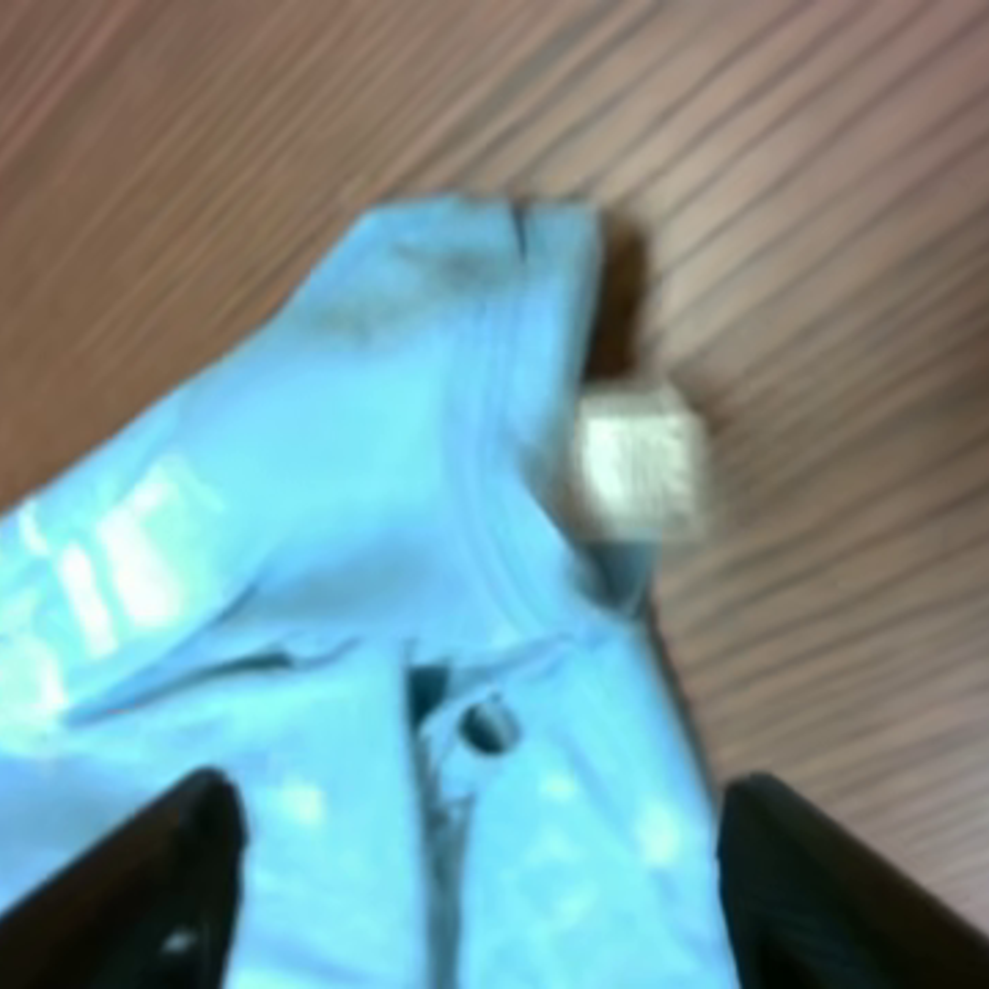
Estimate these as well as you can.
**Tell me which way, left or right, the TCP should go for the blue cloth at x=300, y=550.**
Left, I think.

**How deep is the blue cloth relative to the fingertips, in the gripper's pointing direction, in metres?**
About 0.139 metres.

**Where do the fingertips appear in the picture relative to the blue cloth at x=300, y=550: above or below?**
In the picture, the fingertips are below the blue cloth at x=300, y=550.

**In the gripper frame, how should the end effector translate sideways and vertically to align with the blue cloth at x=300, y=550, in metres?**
You'd move 0.048 metres left and 0.043 metres down.

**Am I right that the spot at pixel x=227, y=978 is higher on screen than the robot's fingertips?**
No.

